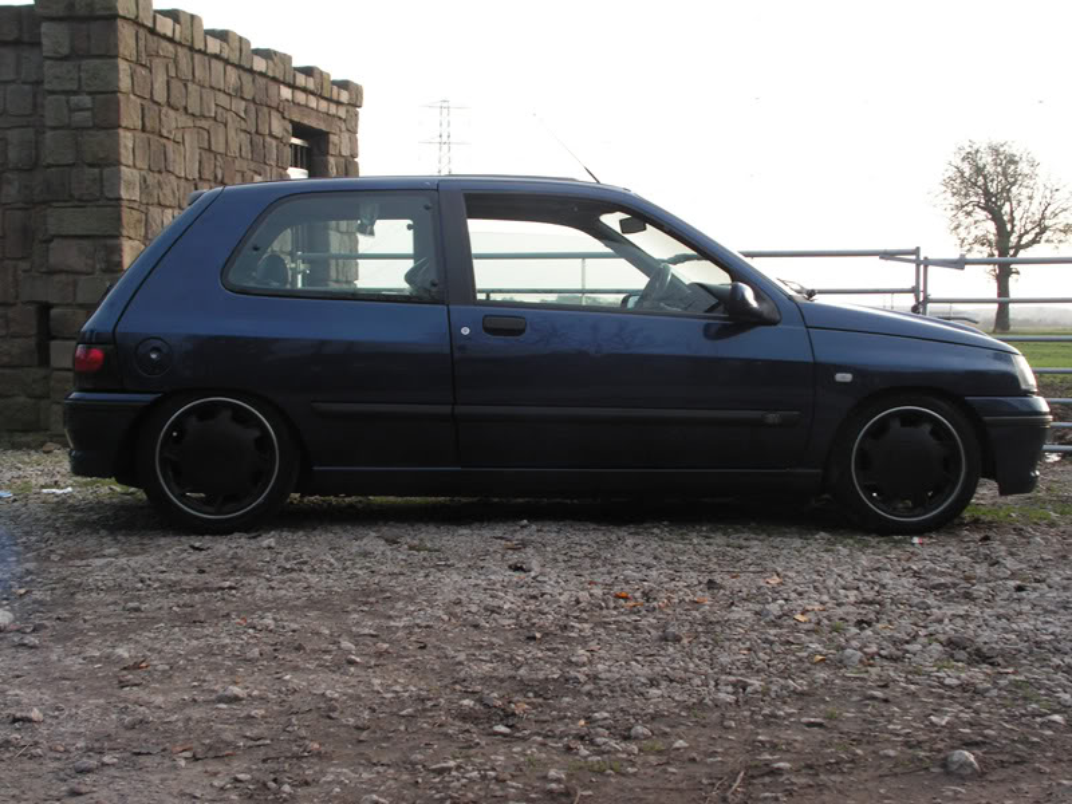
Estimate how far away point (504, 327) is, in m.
5.504
